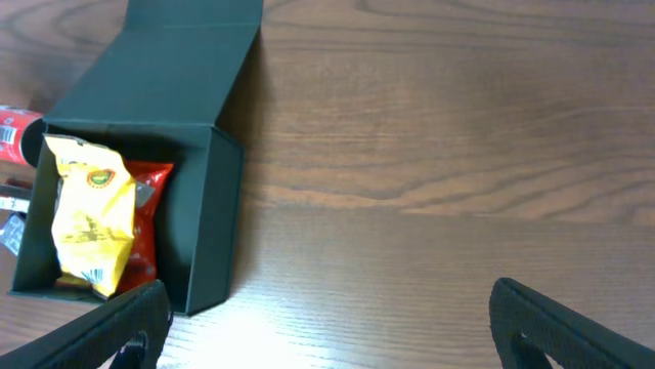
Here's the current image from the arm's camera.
Operator: A puck slides from the packet seen at (94, 215) horizontally toward the left border of the image. Will it go over the image's central vertical line?
Robot: No.
Operator: Should the operator aim the camera further left or right to frame the box seen at (141, 106) in the middle?
Robot: Left.
